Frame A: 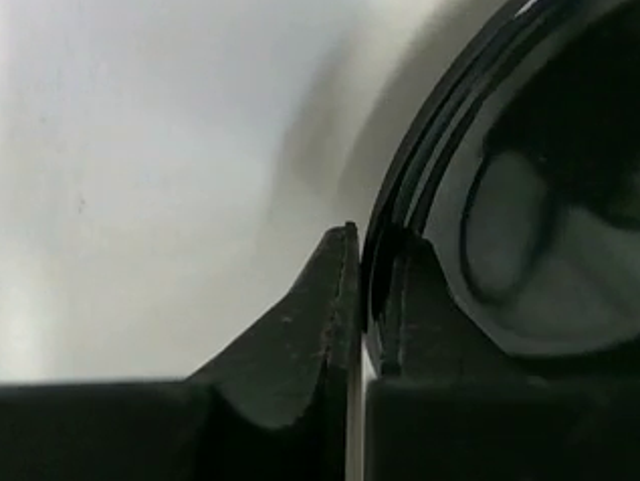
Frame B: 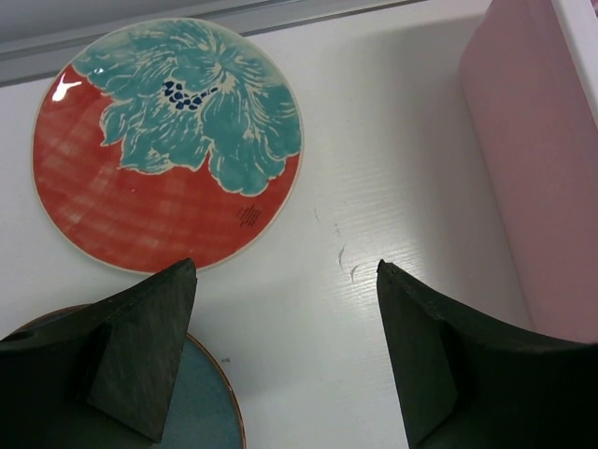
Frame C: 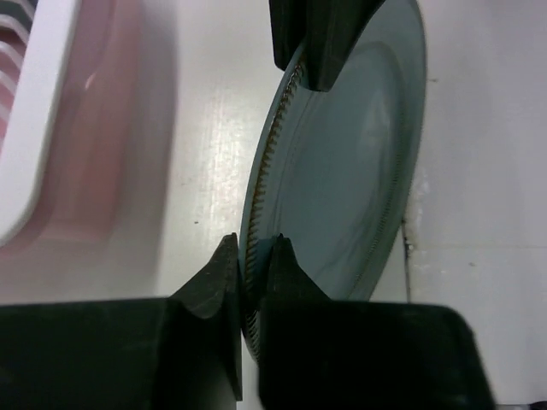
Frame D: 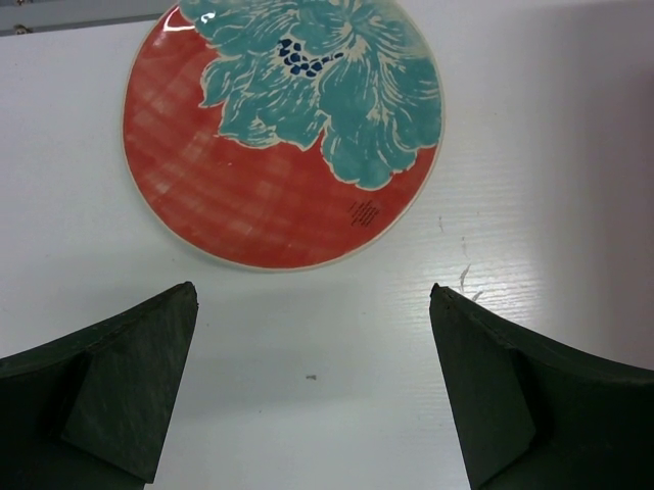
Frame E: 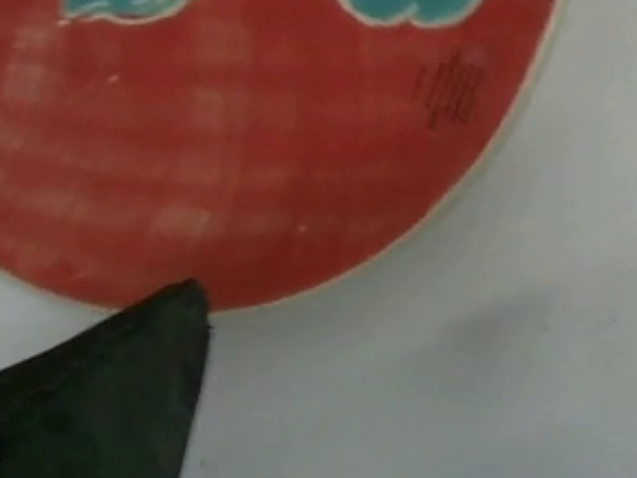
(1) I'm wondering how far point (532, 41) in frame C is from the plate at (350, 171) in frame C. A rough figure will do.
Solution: The distance is about 31 centimeters.
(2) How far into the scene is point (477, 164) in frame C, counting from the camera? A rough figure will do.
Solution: That's 31 centimeters.
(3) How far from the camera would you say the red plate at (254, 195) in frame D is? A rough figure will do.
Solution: Approximately 27 centimeters.
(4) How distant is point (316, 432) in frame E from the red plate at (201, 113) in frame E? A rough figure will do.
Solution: That's roughly 9 centimeters.
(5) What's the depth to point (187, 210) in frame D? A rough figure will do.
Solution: I'd say 27 centimeters.
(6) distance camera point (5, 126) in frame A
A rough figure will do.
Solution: Point (5, 126) in frame A sits about 14 centimeters away.
